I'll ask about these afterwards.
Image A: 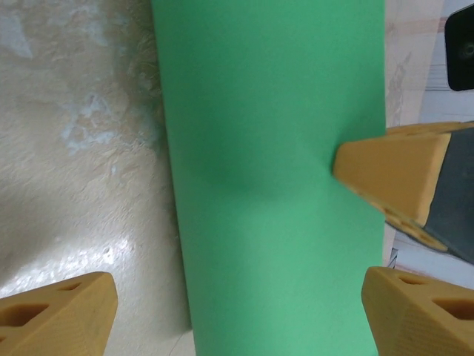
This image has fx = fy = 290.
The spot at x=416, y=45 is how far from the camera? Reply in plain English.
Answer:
The depth of the spot at x=416, y=45 is 16.5 in.
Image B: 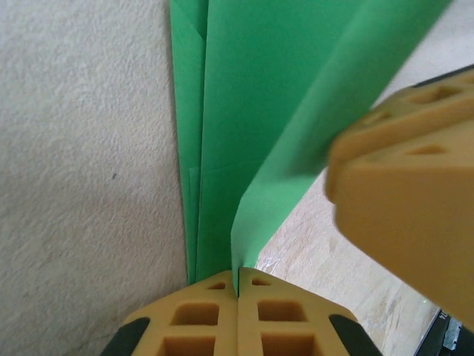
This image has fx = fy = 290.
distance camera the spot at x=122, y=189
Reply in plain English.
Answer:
Looking through the camera, the spot at x=122, y=189 is about 2.6 in away.
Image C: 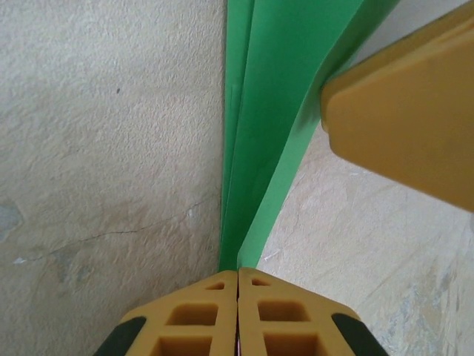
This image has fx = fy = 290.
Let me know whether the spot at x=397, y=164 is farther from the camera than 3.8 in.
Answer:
no
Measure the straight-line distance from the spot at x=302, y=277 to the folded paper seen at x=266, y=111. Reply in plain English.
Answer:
distance from the spot at x=302, y=277 to the folded paper seen at x=266, y=111 is roughly 2.8 in
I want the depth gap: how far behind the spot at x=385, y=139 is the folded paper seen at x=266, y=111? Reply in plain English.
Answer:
From the viewpoint, the folded paper seen at x=266, y=111 is farther than the spot at x=385, y=139 by approximately 1.5 in.
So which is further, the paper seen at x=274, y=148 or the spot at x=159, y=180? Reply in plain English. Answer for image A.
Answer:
Of the paper seen at x=274, y=148 and the spot at x=159, y=180, the camera is farther from the spot at x=159, y=180.
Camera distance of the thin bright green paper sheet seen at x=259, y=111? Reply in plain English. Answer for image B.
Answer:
Looking through the camera, the thin bright green paper sheet seen at x=259, y=111 is about 2.9 in away.
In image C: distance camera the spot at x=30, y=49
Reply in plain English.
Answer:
The distance between the lens and the spot at x=30, y=49 is 2.7 in.
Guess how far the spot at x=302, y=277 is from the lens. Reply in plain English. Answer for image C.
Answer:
From the lens, the spot at x=302, y=277 is about 4.7 in away.
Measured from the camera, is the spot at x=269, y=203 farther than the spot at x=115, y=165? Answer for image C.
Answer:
yes
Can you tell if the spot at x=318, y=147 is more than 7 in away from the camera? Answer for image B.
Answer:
no
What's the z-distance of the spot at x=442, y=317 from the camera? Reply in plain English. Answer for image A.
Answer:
Seen from the camera, the spot at x=442, y=317 lies at a depth of 2.4 in.
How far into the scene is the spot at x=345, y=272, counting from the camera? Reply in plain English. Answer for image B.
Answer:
Judging by eye, the spot at x=345, y=272 is 5.9 in from the camera.
